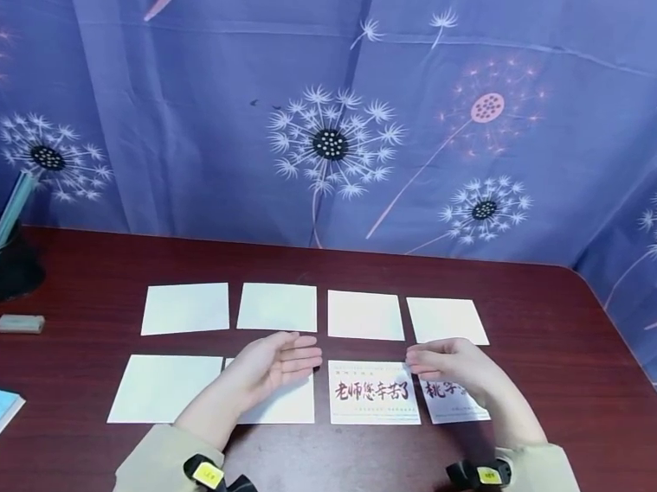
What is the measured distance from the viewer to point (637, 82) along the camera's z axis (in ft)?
1.639

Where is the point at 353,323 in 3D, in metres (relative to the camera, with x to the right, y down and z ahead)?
(0.036, 0.124, 0.586)

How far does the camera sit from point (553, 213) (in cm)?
66.0

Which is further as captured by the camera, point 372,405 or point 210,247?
point 210,247

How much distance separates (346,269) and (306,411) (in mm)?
270

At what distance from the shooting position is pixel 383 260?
71.5 centimetres

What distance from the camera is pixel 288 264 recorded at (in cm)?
67.4

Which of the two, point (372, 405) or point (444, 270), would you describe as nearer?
point (372, 405)

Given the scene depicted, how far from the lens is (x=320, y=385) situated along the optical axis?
0.513 metres

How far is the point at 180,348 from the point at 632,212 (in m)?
0.721

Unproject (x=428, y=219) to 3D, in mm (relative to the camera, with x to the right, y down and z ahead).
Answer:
(159, -47, 654)

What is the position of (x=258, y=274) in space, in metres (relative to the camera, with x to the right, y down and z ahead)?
(-0.108, 0.050, 0.641)

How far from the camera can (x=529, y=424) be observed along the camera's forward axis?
0.393 m

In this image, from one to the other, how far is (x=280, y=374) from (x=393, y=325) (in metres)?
0.197

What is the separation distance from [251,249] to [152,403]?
1.017ft

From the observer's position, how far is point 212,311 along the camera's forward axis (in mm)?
568

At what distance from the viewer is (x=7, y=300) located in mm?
531

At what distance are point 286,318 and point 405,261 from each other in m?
0.253

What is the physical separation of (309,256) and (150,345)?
0.962 feet

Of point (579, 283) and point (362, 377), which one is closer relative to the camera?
point (362, 377)

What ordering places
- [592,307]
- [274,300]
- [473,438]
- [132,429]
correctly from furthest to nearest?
[592,307] > [274,300] > [473,438] > [132,429]

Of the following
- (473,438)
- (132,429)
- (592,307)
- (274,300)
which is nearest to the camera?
(132,429)

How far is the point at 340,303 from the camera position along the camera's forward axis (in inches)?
24.05
